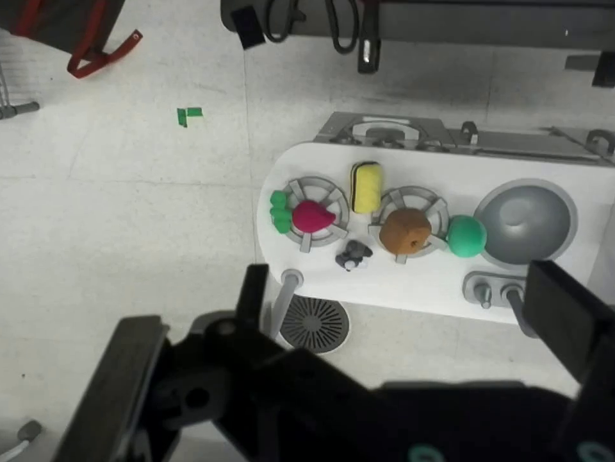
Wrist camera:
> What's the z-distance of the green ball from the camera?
77.5 centimetres
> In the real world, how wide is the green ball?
6.4 centimetres
